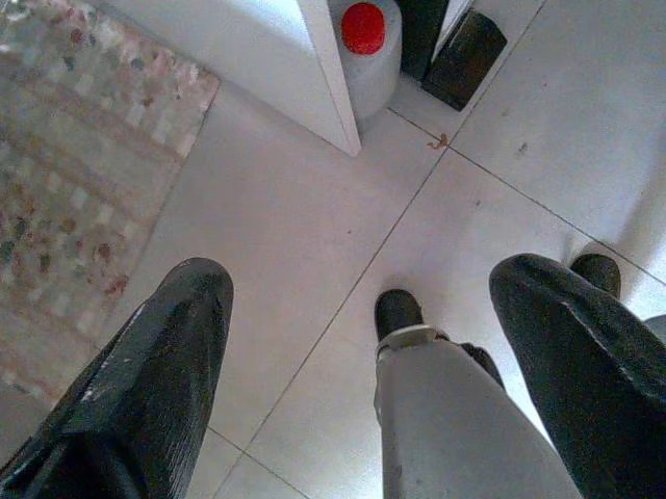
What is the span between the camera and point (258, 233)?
2.174 ft

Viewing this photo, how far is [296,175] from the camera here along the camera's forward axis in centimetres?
64.9

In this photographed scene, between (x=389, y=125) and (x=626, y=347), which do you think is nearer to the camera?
(x=626, y=347)

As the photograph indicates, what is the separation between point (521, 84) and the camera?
602 millimetres

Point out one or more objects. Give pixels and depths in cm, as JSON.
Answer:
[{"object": "white tiled floor", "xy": [311, 228], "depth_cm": 65.0}, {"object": "patterned rug", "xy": [73, 134], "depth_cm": 69.6}]

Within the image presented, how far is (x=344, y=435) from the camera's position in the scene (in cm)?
66.0

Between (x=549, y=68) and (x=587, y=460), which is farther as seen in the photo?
(x=549, y=68)

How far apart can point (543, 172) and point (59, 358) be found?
32.95 inches

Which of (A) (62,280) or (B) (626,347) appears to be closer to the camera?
(B) (626,347)

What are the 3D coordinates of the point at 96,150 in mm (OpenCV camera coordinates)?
(-393, -162, 693)

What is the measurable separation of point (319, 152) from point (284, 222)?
4.73 inches

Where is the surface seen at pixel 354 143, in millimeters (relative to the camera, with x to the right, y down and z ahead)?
(24, -137, 555)

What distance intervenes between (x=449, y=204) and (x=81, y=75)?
0.621 meters

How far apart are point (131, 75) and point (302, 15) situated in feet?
1.904

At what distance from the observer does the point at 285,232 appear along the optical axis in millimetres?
656

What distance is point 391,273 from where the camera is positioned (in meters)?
0.639

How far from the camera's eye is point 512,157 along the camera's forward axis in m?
0.610

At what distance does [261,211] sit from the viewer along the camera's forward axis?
0.660 meters
